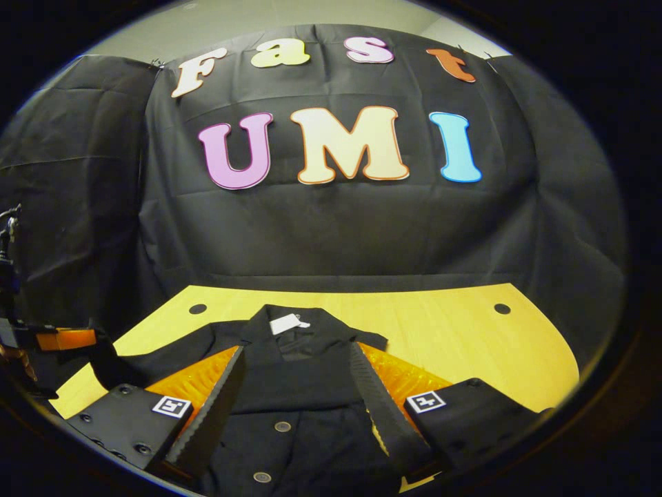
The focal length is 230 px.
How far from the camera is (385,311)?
52.9 cm

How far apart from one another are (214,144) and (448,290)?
96.1cm

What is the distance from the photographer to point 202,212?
757mm

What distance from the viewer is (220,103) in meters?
0.627

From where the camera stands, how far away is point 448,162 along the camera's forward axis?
0.648 metres

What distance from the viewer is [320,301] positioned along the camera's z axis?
23.01 inches

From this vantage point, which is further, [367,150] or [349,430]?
[367,150]

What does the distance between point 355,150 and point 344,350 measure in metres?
0.635

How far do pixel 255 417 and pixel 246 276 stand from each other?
663 millimetres

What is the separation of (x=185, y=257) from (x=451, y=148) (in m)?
1.133

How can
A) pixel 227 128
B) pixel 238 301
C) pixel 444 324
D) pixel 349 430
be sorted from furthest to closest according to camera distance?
1. pixel 227 128
2. pixel 238 301
3. pixel 444 324
4. pixel 349 430

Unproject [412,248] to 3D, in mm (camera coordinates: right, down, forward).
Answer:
(280, -5, 750)

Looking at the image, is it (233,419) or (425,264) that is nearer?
(233,419)

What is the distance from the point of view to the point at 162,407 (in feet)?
0.146

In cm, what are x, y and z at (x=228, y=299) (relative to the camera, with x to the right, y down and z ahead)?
(-29.4, 16.6, 59.5)

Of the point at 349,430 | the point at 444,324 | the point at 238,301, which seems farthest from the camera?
the point at 238,301

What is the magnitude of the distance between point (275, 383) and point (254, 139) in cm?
79.5

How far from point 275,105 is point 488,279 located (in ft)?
3.527

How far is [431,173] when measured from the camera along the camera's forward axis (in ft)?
2.188

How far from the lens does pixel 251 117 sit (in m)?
0.647

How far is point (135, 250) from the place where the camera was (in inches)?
27.92

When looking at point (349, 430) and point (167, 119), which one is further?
point (167, 119)

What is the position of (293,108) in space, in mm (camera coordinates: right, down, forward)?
(-100, -547, 636)
